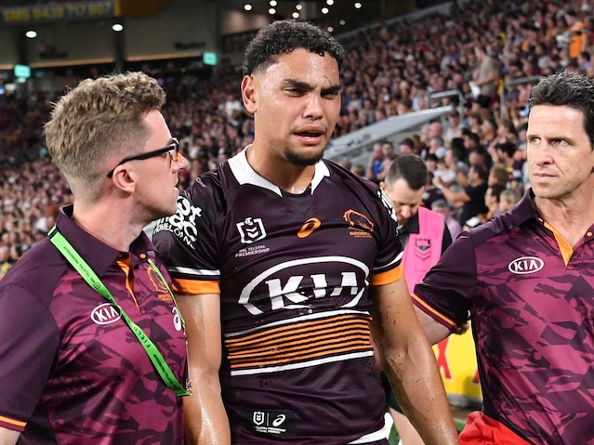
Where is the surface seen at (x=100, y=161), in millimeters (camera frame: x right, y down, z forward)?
(-548, -172, 2303)

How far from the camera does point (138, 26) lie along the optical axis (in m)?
40.2

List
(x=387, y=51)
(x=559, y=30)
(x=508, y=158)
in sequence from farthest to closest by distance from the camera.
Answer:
(x=387, y=51) → (x=559, y=30) → (x=508, y=158)

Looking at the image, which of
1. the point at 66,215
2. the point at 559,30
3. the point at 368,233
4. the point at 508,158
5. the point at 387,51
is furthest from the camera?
the point at 387,51

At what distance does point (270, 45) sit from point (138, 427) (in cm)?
128

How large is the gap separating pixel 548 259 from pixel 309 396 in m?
1.08

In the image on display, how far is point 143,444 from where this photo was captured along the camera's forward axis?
7.29 feet

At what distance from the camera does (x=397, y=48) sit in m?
24.2

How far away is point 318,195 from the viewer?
2.78 metres

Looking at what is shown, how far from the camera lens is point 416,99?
1857cm

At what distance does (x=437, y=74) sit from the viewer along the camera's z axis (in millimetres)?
19111

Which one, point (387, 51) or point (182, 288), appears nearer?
point (182, 288)

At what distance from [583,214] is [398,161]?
2.24 metres

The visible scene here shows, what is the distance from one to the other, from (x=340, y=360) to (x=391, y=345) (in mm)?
396

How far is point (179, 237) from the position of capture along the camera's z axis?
2.58m

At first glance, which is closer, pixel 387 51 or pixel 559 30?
pixel 559 30

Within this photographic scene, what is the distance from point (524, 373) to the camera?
2.93 m

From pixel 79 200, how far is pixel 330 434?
106 centimetres

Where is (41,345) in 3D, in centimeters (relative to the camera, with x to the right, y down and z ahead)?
(-63, 30, 202)

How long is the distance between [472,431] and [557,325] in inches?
20.9

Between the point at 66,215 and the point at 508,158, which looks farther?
the point at 508,158

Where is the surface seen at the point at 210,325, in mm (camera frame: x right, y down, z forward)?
(-269, 322, 2559)

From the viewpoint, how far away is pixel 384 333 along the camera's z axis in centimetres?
298
